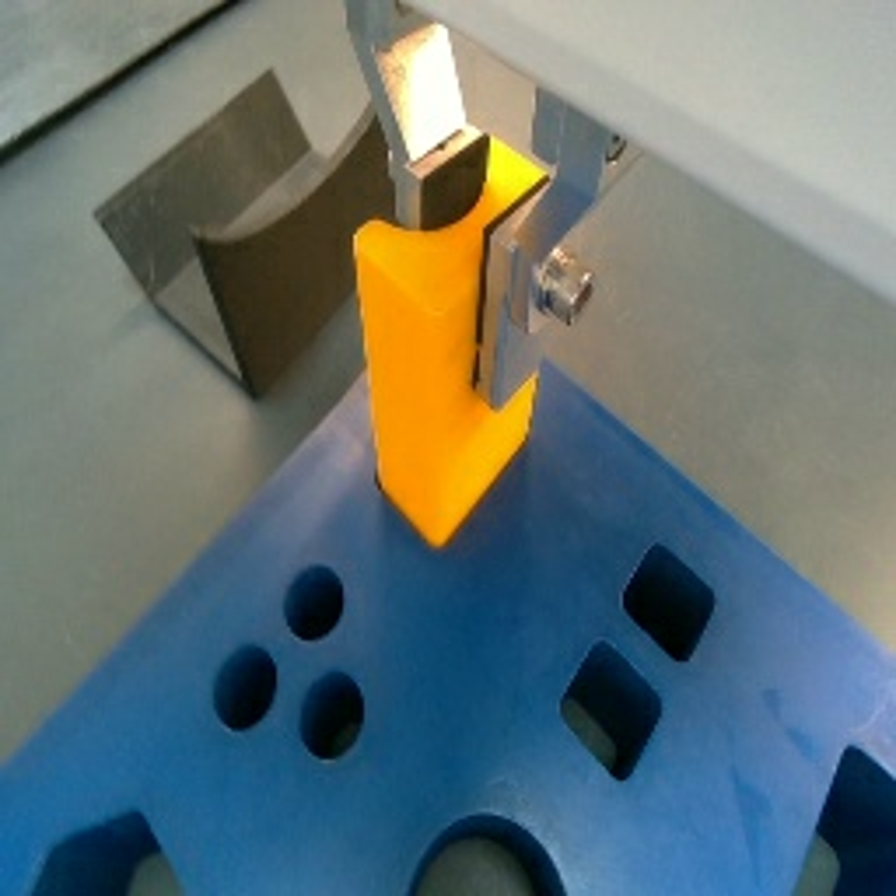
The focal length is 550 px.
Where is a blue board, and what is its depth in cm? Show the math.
Position in the image: (603, 680)
Endpoints: (134, 633), (862, 633)
Span in the image = 862 - 134 = 728 px
Actual span: about 22.1 cm
Distance from the camera = focal length * actual span / span in the image = 550 * 22.1 / 728 = 16.7 cm
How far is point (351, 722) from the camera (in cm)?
18.7
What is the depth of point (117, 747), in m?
0.153
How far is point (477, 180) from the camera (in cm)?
13.1
